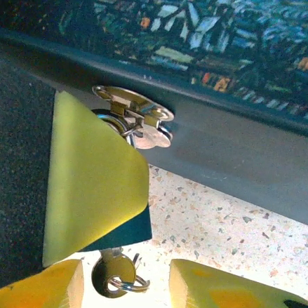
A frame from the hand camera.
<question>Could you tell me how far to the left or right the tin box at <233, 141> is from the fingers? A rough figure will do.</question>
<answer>3 cm right.</answer>
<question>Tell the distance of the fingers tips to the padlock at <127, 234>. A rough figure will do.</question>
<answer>2 cm.</answer>
